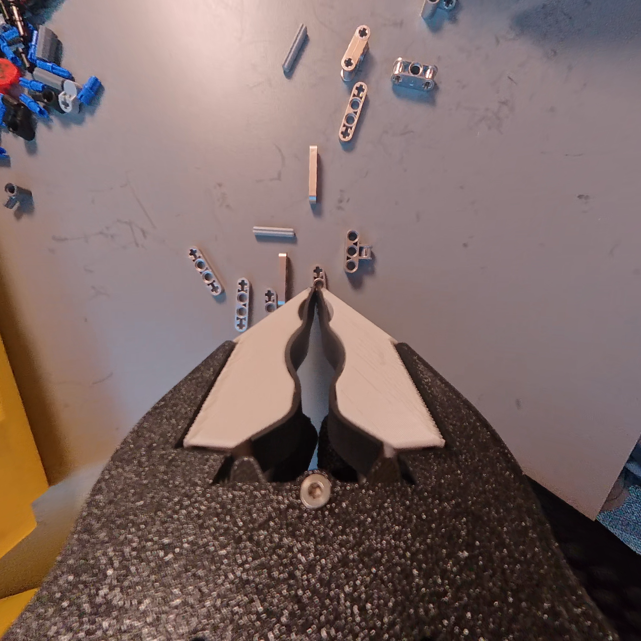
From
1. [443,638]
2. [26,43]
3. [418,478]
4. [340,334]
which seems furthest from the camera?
[26,43]

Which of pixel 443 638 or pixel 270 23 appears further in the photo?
pixel 270 23

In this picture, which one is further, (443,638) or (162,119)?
(162,119)

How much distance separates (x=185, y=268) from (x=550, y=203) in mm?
212

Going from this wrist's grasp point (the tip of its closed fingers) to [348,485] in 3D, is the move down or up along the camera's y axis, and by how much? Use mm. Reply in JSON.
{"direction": "down", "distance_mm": 47}

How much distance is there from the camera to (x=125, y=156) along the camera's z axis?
0.156 meters

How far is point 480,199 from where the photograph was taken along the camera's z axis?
0.497 feet

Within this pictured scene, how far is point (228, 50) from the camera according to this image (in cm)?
15.0

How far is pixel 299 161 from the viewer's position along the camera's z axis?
0.154m

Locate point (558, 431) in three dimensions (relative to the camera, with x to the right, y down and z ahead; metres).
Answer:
(0.140, 0.065, 0.159)

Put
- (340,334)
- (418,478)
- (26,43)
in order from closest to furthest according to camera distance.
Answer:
(418,478) < (340,334) < (26,43)

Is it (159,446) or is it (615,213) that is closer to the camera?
(159,446)

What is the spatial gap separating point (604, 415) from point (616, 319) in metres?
0.056

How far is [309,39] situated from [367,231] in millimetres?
108

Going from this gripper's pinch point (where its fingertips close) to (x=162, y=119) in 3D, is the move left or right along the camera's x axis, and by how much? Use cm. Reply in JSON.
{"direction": "left", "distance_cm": 9.1}

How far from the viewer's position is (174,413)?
0.071m

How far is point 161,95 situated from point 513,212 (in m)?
0.210

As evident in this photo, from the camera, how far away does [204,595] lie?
40 millimetres

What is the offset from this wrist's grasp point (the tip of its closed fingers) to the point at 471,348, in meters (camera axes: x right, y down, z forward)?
(0.088, 0.031, 0.005)

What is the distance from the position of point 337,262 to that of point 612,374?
17.2cm

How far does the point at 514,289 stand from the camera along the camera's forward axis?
0.154 metres

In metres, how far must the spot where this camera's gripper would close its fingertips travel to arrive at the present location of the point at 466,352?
0.092

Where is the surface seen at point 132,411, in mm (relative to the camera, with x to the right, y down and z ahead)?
(-117, 56, 168)

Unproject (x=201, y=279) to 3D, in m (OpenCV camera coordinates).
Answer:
(-0.071, -0.024, 0.161)

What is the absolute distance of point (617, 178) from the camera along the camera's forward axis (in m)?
0.148

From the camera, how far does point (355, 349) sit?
0.309 feet

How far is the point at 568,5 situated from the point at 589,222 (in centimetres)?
11.3
